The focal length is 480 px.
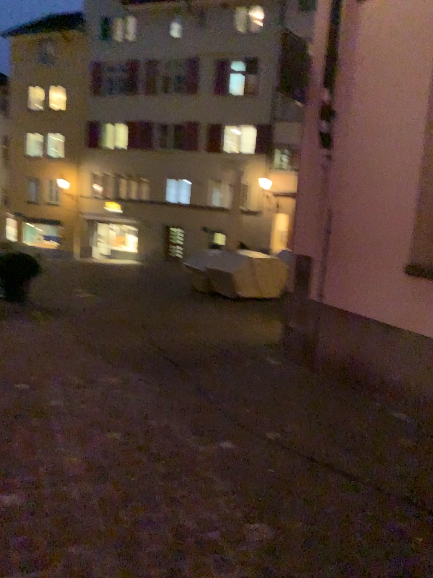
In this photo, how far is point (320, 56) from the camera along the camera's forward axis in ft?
13.6

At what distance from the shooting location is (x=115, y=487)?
2.34 m

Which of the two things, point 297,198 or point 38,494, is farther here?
point 297,198

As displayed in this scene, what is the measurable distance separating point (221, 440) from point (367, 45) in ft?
10.8

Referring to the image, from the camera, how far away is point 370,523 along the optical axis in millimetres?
2131

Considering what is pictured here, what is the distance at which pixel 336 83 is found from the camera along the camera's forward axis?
4.20 meters

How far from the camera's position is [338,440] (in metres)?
2.97

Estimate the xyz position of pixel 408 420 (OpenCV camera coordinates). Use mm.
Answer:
(1331, 948, 3307)

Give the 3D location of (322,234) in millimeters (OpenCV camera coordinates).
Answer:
(982, -439, 4395)

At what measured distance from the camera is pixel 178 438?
2936mm

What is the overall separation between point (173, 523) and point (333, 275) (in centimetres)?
276

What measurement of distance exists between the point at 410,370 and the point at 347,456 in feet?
3.87

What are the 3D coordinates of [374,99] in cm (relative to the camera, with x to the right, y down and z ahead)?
(126, -145, 379)

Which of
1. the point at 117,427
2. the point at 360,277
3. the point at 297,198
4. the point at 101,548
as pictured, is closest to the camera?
the point at 101,548

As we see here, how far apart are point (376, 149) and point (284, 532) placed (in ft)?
9.45

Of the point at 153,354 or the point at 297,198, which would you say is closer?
the point at 297,198

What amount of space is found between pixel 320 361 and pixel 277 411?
96 cm

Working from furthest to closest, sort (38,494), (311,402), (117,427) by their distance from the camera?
(311,402) > (117,427) > (38,494)

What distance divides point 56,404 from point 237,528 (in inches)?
71.3

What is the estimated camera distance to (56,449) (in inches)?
106

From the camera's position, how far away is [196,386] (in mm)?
3994

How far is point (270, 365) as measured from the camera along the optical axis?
4.55 meters

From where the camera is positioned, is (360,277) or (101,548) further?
(360,277)
